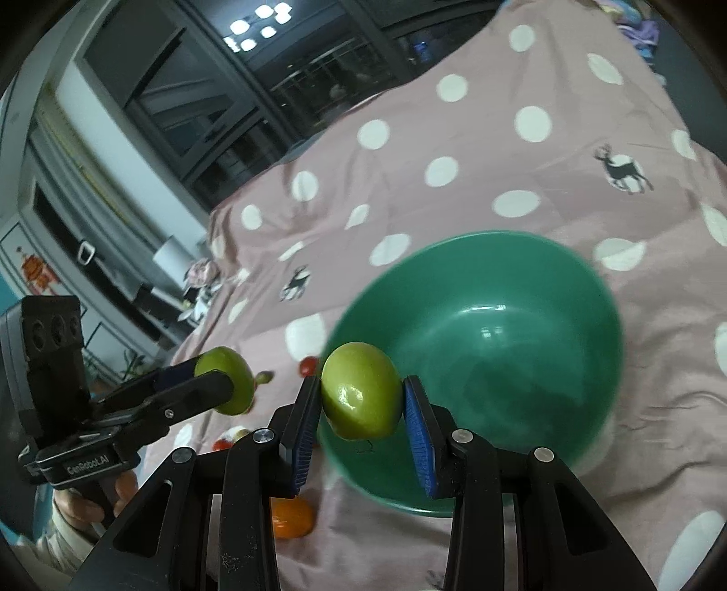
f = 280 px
The distance from the orange near (294, 518) to the green bowl near (505, 325) is 24.2 cm.
Side to side, the width of the smaller yellow-green fruit near (359, 380) is about 3.2 cm.
Along the camera's viewing axis, the green bowl is 22.3 cm out.
Seen from the camera, of the smaller yellow-green fruit near (359, 380) and the orange near (294, 518) the further one is the orange.
